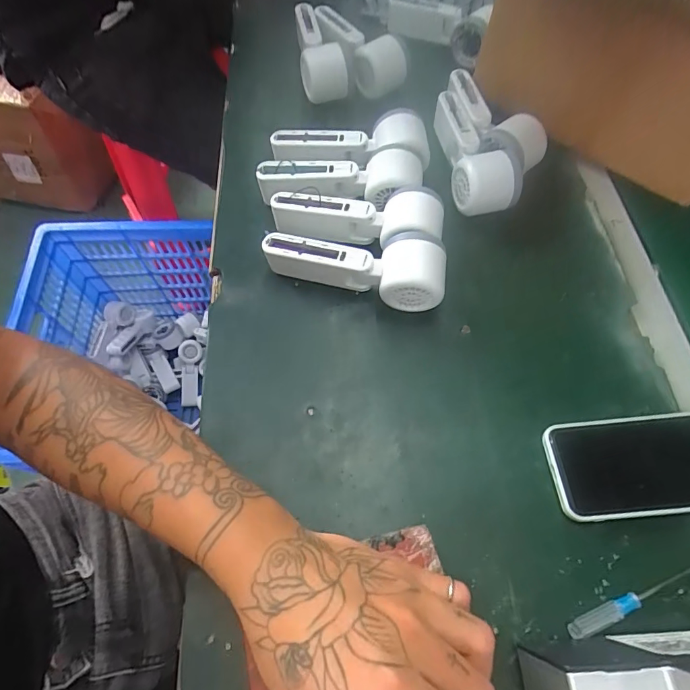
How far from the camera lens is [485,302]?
0.414m

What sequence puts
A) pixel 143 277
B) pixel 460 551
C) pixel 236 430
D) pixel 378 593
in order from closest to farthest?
pixel 378 593 → pixel 460 551 → pixel 236 430 → pixel 143 277

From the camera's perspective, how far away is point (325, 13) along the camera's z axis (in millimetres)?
584

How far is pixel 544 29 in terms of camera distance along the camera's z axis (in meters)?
0.417

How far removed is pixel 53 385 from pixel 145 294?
84.2cm

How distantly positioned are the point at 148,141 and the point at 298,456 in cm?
67.7

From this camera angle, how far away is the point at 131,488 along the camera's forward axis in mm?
267

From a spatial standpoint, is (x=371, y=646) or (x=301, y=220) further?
(x=301, y=220)

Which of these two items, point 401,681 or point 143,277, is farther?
point 143,277

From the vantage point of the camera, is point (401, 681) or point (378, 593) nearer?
point (401, 681)

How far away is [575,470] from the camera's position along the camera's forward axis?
34.0 cm

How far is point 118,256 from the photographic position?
3.072 ft

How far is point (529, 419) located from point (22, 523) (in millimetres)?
488

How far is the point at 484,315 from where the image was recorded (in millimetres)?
409

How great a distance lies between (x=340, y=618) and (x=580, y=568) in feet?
0.672

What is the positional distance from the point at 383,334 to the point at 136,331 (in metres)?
0.882

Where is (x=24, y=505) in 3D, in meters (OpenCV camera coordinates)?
(-0.329, 0.164, 0.444)

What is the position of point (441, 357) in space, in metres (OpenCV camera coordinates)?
(0.088, 0.011, 0.395)

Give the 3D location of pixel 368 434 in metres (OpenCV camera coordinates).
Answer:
(0.020, 0.076, 0.365)

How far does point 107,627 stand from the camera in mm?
390

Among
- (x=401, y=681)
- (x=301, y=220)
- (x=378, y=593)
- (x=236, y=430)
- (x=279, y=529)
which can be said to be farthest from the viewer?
(x=301, y=220)

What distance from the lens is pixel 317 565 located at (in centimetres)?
24.0

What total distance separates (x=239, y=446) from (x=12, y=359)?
168 millimetres
